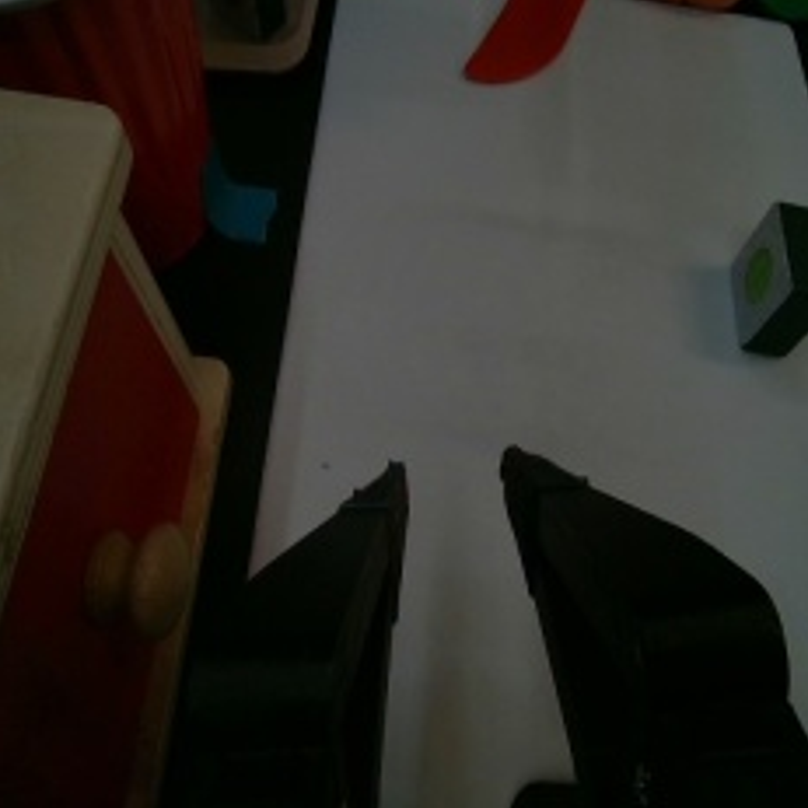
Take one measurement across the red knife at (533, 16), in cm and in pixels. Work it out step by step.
Real span ≈ 3.7 cm
Edge pixels: (507, 1), (568, 37)
Span in the image = √((568 − 507)² + (37 − 1)²) = 71 px
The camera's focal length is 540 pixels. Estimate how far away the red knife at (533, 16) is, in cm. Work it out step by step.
Depth = focal length × real span ÷ span in the image = 540 × 3.7 ÷ 71 = 28.1 cm
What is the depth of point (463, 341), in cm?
22.7
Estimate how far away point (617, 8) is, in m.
0.303
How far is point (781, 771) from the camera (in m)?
0.065
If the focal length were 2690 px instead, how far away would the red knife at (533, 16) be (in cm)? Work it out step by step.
Depth = focal length × real span ÷ span in the image = 2690 × 3.7 ÷ 71 = 140.2 cm
